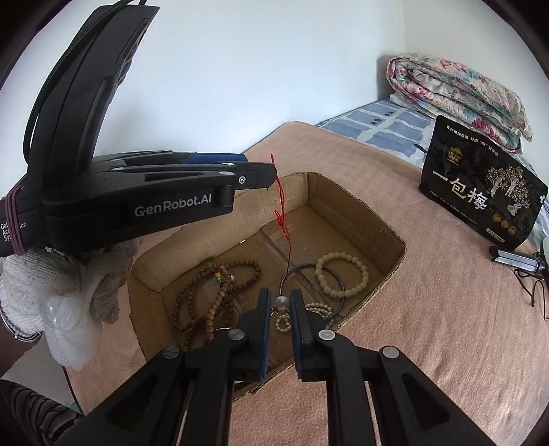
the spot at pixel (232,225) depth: 0.256 m
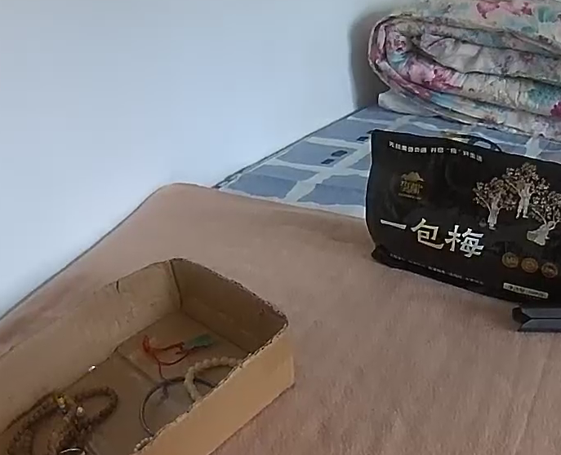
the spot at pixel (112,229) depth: 0.683 m
